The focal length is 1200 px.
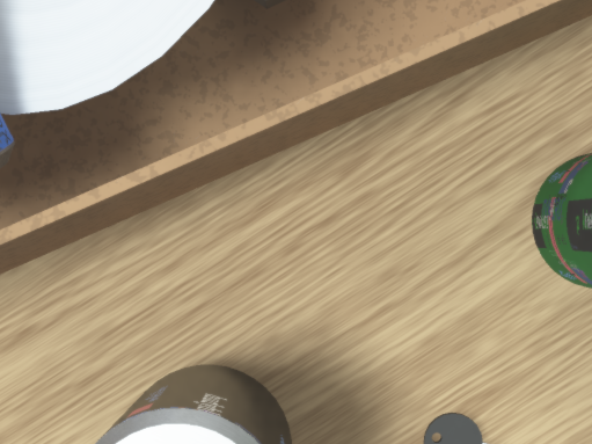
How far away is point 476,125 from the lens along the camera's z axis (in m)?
0.47

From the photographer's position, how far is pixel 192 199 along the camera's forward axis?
47.4 cm

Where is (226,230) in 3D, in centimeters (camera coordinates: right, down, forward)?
(-2.7, 0.3, 47.3)

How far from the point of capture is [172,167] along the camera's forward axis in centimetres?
35.4

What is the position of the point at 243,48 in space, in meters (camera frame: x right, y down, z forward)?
(-0.020, -0.068, 0.471)

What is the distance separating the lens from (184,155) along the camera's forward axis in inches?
13.92

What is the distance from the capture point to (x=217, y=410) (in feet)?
1.19

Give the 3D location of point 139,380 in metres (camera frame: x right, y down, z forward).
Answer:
(-0.062, 0.062, 0.473)

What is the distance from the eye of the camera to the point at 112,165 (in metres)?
0.47

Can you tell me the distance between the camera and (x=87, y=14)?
363 mm

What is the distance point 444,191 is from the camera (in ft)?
1.55

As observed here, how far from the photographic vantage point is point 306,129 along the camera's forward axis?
419 millimetres
